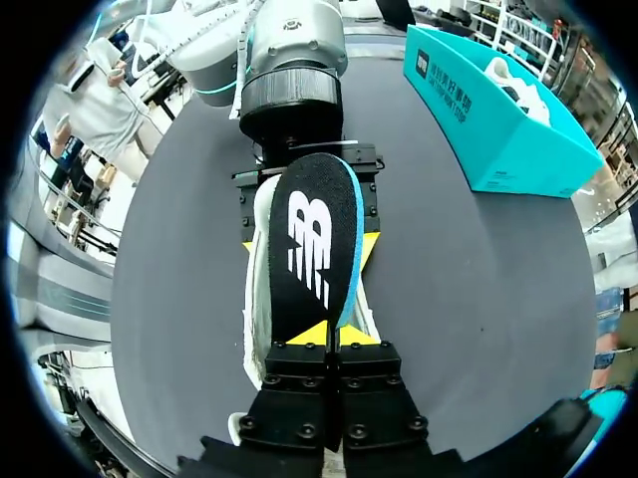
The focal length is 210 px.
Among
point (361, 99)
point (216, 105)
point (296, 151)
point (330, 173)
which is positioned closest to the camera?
point (330, 173)

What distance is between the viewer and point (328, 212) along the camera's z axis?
0.102m

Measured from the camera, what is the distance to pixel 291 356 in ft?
0.250

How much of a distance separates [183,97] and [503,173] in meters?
0.880

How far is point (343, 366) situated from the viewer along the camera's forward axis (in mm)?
73

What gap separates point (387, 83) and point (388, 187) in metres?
0.294

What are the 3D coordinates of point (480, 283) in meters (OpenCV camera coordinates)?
(0.166, 0.043, 0.193)

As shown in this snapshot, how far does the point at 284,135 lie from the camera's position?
0.393 feet

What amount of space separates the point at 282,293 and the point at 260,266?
0.032 m

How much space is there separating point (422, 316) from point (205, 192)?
0.333 metres

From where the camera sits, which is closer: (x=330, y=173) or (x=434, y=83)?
(x=330, y=173)

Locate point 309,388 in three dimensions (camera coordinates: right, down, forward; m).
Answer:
(-0.010, 0.054, 0.065)

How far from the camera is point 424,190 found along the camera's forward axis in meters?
0.238

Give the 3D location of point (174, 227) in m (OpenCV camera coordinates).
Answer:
(-0.249, -0.027, 0.256)

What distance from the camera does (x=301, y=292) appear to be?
111mm

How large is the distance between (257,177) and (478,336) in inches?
10.84

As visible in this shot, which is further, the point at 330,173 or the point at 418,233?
the point at 418,233

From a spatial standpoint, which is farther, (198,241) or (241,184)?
(198,241)

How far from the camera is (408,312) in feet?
0.633

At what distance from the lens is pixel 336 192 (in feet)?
0.325

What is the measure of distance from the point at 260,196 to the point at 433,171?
229 mm

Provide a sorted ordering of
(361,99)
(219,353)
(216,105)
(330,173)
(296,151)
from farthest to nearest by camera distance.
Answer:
(361,99) → (216,105) → (219,353) → (296,151) → (330,173)

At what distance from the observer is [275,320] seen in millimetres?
118
